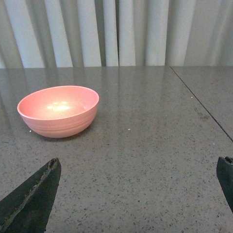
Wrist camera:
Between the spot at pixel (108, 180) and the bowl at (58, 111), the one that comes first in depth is the spot at pixel (108, 180).
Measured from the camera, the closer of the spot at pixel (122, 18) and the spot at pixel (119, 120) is the spot at pixel (119, 120).
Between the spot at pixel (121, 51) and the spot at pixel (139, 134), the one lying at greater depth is the spot at pixel (121, 51).
